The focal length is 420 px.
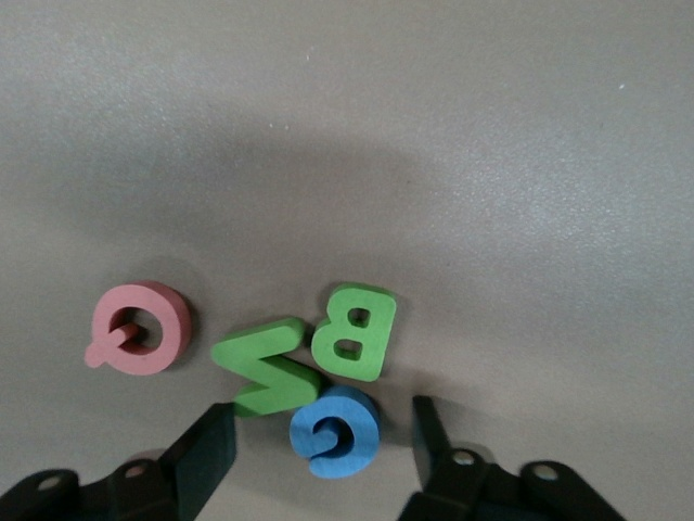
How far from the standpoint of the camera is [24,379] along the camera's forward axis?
158mm

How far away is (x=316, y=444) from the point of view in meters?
0.145

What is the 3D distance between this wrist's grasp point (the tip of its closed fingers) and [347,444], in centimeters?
2.0

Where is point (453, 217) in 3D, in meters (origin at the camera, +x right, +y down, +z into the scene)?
(0.035, -0.015, 0.139)

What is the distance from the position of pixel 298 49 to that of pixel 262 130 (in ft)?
0.092

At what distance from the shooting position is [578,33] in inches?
5.06

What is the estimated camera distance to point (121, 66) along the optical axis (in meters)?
0.137

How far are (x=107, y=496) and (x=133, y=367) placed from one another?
49 millimetres

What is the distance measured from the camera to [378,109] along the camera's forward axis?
5.31 inches

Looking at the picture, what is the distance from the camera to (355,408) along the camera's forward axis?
0.464 ft

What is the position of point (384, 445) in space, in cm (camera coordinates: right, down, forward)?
(1.3, 6.8, 15.5)

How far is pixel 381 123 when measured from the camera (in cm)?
13.6

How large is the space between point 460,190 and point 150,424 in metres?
0.142

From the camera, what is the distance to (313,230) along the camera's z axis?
0.143 meters

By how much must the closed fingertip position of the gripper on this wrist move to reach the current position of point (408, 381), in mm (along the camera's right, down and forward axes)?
(32, -17, -14)

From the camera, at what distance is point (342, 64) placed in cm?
13.3

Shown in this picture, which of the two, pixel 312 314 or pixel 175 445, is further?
pixel 312 314

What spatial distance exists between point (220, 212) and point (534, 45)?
114mm

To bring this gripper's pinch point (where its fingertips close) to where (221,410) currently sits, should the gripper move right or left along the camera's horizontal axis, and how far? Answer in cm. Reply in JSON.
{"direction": "left", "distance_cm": 3.3}

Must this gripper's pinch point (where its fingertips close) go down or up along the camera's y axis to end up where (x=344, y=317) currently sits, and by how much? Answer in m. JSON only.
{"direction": "up", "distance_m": 0.042}

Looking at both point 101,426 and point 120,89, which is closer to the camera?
point 120,89

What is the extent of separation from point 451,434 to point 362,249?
7.6 cm

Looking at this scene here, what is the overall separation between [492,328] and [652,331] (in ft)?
0.178

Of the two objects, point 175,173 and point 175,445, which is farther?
point 175,173

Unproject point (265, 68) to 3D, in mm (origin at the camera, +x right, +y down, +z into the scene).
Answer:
(-27, -62, 135)
